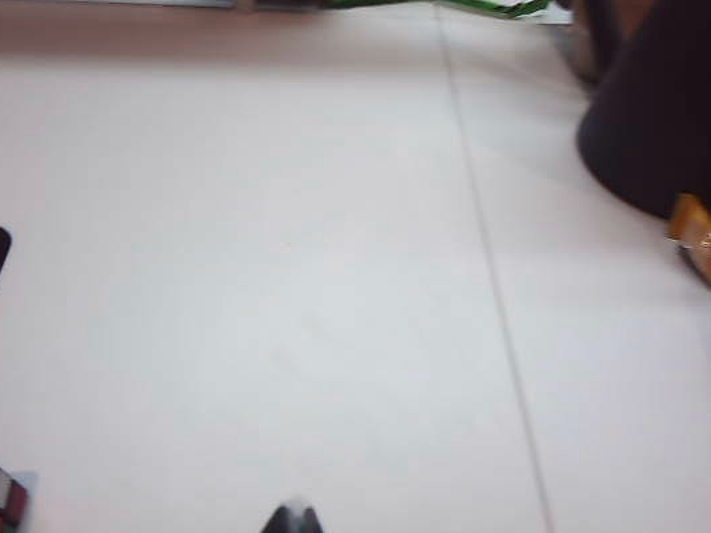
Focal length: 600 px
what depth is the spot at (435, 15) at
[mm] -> Around 651 mm.
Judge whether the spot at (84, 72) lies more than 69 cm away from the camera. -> no
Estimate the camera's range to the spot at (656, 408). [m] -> Around 0.371 m.
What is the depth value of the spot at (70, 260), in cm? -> It's about 41.2 cm away.
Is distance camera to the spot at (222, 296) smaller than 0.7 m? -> yes
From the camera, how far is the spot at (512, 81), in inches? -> It's 22.9 in away.
